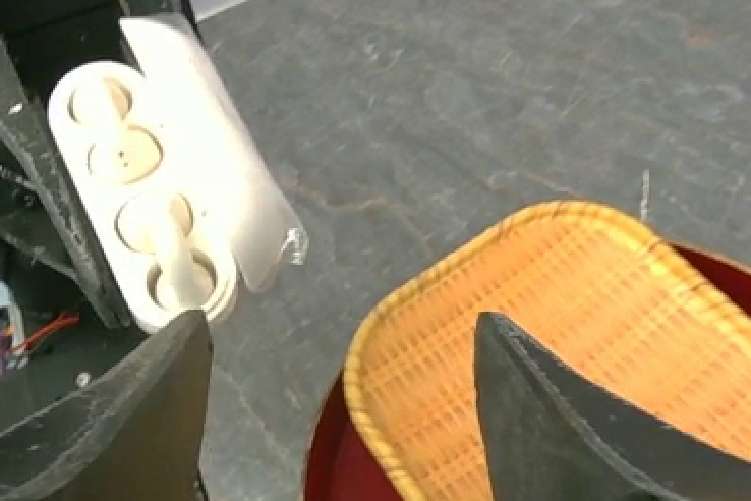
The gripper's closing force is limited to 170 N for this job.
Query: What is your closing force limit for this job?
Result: 170 N
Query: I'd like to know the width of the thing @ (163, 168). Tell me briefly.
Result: Looks like 38 millimetres.
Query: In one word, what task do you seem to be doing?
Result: Grasping
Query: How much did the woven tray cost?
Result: Can't tell from the photo.
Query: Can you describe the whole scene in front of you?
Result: Two dark gripper fingers reach in from the bottom of the view, over a grey, marbled-looking surface. On the right, a yellow-orange woven tray with rounded corners rests on something dark red. On the upper left are a white object with a row of round recesses and a smooth white piece beside it, next to some dark equipment with a few coloured wires.
